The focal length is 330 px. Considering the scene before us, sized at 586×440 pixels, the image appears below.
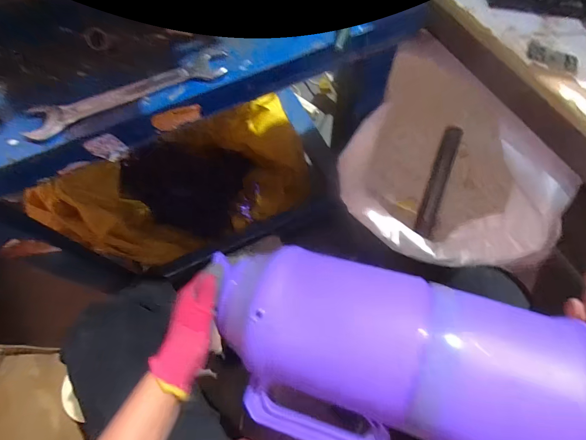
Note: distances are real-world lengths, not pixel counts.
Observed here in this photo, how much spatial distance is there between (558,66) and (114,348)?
611mm

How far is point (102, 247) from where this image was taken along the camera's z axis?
651mm

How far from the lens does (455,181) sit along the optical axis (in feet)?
2.081

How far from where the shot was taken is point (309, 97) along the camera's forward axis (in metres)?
1.193

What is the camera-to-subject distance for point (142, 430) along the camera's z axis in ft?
1.044

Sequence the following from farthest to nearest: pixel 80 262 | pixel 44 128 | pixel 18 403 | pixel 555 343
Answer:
pixel 80 262 > pixel 18 403 > pixel 44 128 > pixel 555 343

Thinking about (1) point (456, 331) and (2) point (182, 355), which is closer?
(1) point (456, 331)

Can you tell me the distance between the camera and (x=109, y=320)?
400mm

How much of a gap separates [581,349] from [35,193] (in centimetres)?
79.6

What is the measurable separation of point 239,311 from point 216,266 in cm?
6.0

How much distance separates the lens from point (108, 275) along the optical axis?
0.683 meters

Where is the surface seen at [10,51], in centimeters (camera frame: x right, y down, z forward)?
(-32.5, -19.3, 37.9)

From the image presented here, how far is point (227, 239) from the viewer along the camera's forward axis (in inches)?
39.94

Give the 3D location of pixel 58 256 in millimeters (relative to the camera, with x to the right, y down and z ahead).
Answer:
(-408, 63, 574)

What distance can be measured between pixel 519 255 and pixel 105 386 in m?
0.586

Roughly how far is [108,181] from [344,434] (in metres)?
0.636

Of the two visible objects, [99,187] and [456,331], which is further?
[99,187]

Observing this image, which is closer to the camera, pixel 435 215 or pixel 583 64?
pixel 583 64

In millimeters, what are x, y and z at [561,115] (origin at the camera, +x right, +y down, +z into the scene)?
(289, -112, 354)

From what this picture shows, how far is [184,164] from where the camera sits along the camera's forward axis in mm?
908

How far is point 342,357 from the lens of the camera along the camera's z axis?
316 millimetres

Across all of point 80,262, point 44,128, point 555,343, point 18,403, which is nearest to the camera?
point 555,343

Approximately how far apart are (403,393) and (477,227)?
351 mm
